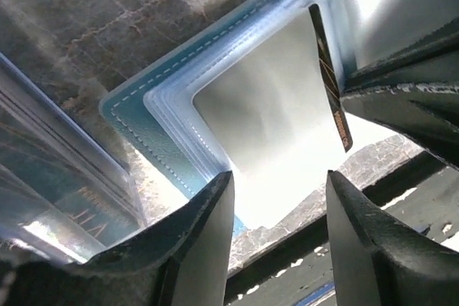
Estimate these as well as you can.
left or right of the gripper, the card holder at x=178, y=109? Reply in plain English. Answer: Easy: left.
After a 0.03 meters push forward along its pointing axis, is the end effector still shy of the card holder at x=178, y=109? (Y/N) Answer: N
